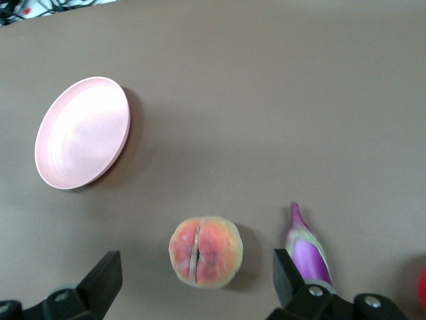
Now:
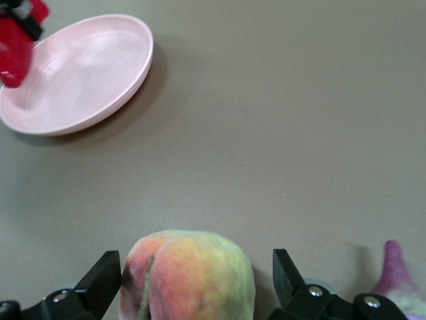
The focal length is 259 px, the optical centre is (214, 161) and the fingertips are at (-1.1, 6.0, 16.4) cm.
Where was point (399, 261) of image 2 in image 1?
[298, 213]
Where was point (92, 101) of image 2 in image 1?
[103, 150]
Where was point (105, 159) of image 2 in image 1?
[125, 189]
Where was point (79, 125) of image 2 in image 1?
[104, 169]
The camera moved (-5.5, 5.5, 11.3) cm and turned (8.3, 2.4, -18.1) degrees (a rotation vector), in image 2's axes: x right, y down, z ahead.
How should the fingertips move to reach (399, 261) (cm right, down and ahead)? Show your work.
In image 1: (298, 213)
Lens distortion: small
Without the rotation = (298, 213) rotated by (-8.3, -2.4, 18.1) degrees = (263, 275)
Parallax in x = 263 - 399 = -136 px
Pixels from centre = 263 - 214 = 49 px
Depth = (focal length * move right - pixels from centre * move ahead) / parallax = (259 * (-5.5) - 49 * 11.3) / (-136) = (-1424.5 - 553.7) / (-136) = -1978.2 / (-136) = 14.5 cm
Right of the camera ≈ 10.5 cm
Down from the camera ≈ 5.7 cm
Offset = (right, down, depth) - fingertips = (10.5, 5.7, 14.5) - (-1.1, 6.0, 16.4) = (11.6, -0.3, -1.9) cm
If I closed now, would that point be between the fingertips? no
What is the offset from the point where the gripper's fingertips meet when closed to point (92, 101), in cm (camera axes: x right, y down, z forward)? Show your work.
In image 1: (103, 150)
Lens distortion: small
Without the rotation = (103, 150) rotated by (-8.3, -2.4, 18.1) degrees = (94, 151)
Parallax in y = 151 - 101 = 50 px
Pixels from centre = 151 - 161 = -10 px
Depth = (focal length * move down - pixels from centre * move ahead) / parallax = (259 * 5.5 - (-10) * 11.3) / 50 = (1424.5 - (-113)) / 50 = 1537.5 / 50 = 30.8 cm
Right of the camera = (x - centre x) * depth / focal length = (92 - 214) * 30.8 / 259 = -14.5 cm
Down from the camera = (y - centre y) * depth / focal length = (101 - 161) * 30.8 / 259 = -7.1 cm
Offset = (right, down, depth) - fingertips = (-14.5, -7.1, 30.8) - (-1.1, 6.0, 16.4) = (-13.4, -13.1, 14.4) cm
If I closed now, would that point be between the fingertips? no
